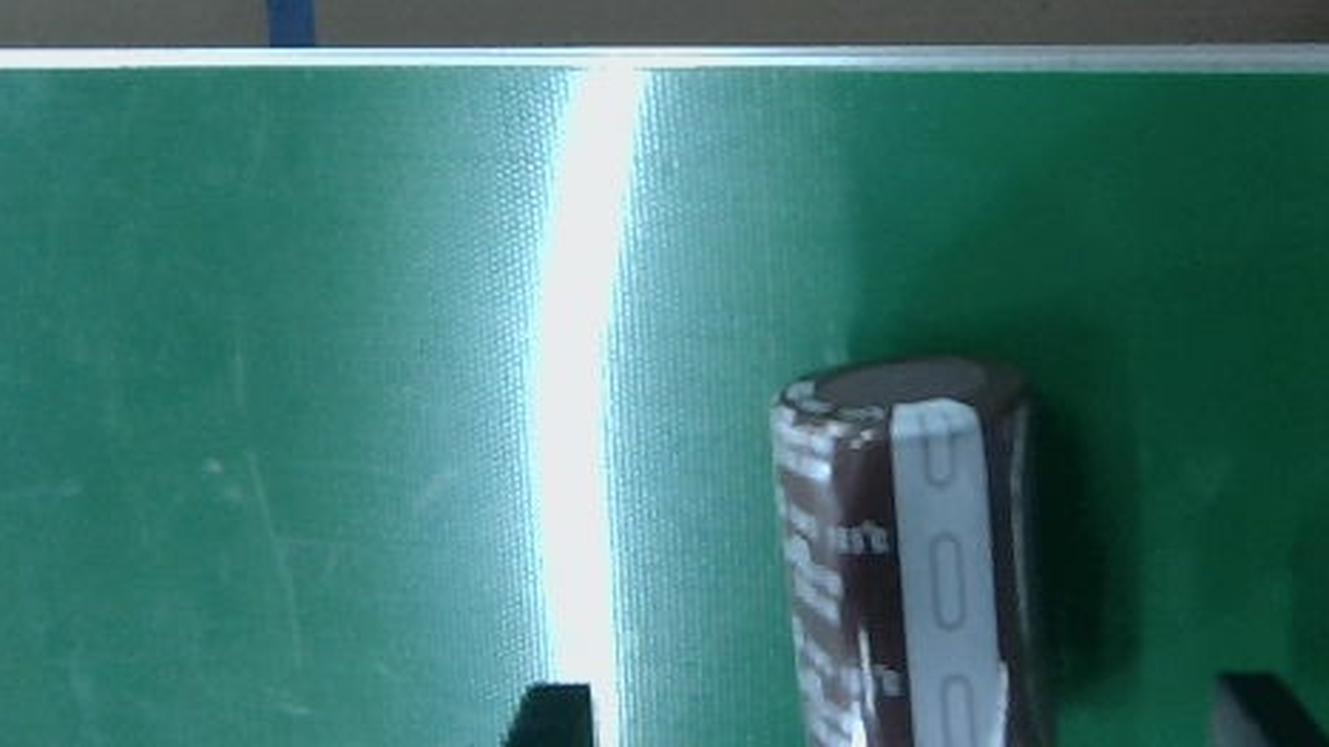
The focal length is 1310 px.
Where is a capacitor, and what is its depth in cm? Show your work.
Location: (895, 453)
Endpoints: (792, 621), (1036, 602)
Size in the image = √((1036 - 792)² + (621 - 602)²) = 245 px
Actual size ≈ 2.9 cm
Depth = focal length · actual size / size in the image = 1310 · 2.9 / 245 = 15.5 cm
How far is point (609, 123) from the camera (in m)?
0.17
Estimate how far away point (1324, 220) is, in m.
0.15
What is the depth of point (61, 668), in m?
0.21
